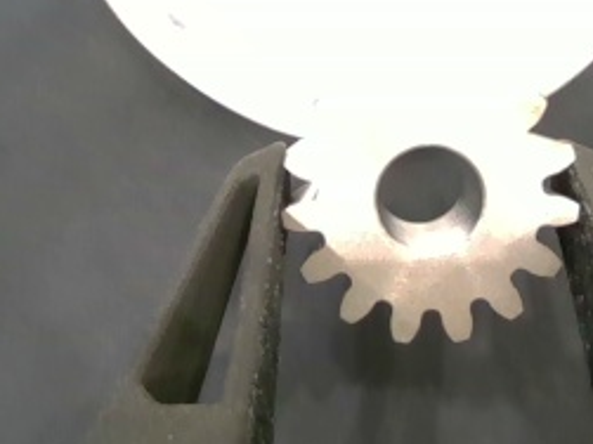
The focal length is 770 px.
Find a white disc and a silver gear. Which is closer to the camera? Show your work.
White disc: pixel (471, 3), depth ≈ 17.0 cm
Silver gear: pixel (440, 263), depth ≈ 10.7 cm
Depths: 10.7 < 17.0
Answer: silver gear
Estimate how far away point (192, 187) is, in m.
0.18
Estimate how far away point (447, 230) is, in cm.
11.0
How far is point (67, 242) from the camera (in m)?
0.18
